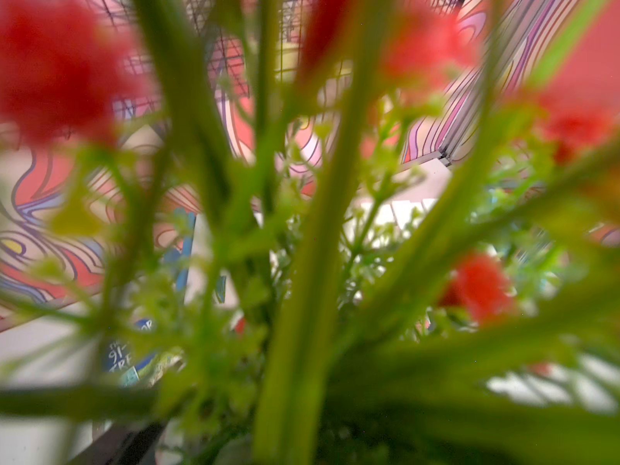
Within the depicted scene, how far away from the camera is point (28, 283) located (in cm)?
42.6

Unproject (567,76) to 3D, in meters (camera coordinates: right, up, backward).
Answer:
(0.481, 0.273, -0.491)

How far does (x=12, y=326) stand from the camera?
44.1 cm

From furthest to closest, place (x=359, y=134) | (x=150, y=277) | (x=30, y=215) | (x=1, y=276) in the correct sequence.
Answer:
1. (x=1, y=276)
2. (x=30, y=215)
3. (x=150, y=277)
4. (x=359, y=134)

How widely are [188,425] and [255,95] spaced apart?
0.09 metres

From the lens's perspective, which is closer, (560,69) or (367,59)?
(367,59)

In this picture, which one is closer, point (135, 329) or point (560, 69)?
point (135, 329)

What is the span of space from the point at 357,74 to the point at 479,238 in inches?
1.65

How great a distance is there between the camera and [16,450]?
357 millimetres

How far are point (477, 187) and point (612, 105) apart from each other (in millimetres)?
648

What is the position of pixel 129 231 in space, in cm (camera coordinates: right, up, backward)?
(-5.7, 0.0, -8.1)

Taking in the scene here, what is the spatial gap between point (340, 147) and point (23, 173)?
1.511 ft

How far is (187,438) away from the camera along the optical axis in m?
0.07

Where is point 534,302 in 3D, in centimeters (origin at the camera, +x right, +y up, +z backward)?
(4.2, -1.2, -4.9)

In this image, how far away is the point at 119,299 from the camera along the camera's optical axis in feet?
0.25

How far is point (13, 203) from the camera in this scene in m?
0.34

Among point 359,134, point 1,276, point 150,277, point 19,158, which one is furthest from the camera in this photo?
point 1,276

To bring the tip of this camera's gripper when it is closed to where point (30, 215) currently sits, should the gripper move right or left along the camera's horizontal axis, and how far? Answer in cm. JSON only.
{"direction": "left", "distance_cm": 39.2}

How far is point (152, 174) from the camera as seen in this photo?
65mm

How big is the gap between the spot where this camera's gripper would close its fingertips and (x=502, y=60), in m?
0.74

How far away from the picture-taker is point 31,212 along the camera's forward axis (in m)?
0.35

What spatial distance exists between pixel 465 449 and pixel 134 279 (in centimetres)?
9.6

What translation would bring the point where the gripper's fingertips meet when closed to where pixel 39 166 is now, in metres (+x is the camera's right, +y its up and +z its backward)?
(-0.344, 0.128, -0.227)

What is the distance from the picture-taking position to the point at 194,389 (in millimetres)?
79

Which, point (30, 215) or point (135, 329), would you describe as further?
point (30, 215)

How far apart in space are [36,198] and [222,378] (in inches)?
18.32

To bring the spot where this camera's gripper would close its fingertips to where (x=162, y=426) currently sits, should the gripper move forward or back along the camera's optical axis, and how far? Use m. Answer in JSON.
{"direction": "back", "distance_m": 0.030}
